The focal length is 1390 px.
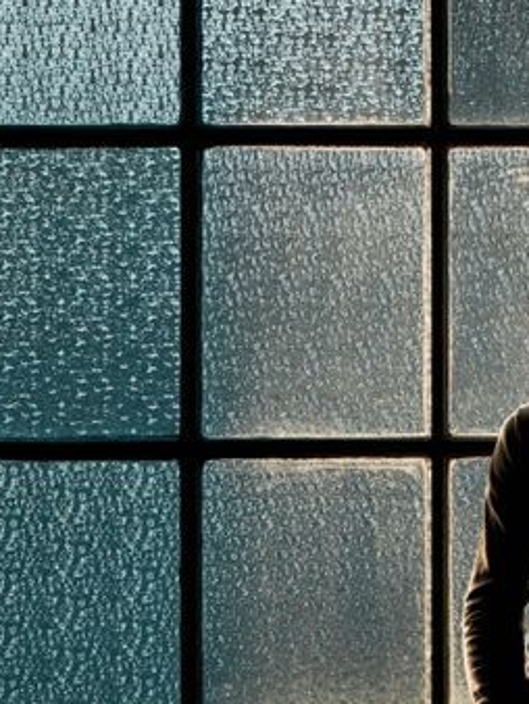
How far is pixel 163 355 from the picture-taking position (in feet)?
6.72

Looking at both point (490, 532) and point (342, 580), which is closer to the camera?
point (490, 532)

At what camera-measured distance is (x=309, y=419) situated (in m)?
2.07

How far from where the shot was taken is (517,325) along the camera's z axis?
2.09 m

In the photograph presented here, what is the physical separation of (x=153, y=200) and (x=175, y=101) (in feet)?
0.49

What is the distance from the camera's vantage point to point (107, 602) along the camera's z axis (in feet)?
6.86

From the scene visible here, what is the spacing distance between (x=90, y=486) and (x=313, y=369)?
37cm

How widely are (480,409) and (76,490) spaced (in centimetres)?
61

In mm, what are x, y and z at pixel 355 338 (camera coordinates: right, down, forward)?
(133, -21, 2065)

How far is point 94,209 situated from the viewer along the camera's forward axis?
202cm

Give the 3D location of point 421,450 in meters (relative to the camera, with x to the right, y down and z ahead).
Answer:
(0.23, 0.14, 2.08)

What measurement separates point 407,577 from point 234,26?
2.81 feet

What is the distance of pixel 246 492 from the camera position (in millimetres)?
2076

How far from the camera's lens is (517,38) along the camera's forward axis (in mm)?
2040

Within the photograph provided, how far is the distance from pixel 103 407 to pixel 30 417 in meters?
0.11

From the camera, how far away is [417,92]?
204 centimetres

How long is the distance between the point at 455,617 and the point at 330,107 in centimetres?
78

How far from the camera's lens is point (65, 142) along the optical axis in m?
2.01

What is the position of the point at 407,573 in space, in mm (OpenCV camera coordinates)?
(210, 326, 2121)

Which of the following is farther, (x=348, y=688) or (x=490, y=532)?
(x=348, y=688)
